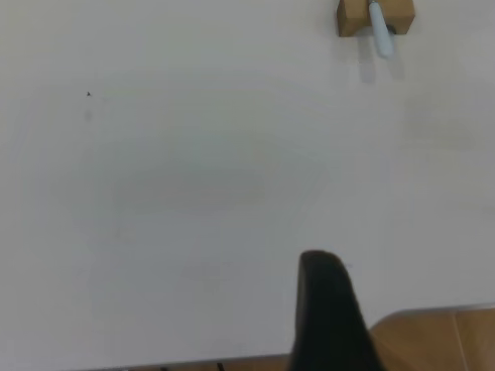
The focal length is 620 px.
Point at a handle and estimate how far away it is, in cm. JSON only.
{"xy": [383, 38], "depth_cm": 51.8}
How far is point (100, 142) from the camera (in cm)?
52.8
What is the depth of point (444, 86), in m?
0.54
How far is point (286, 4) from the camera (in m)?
0.58
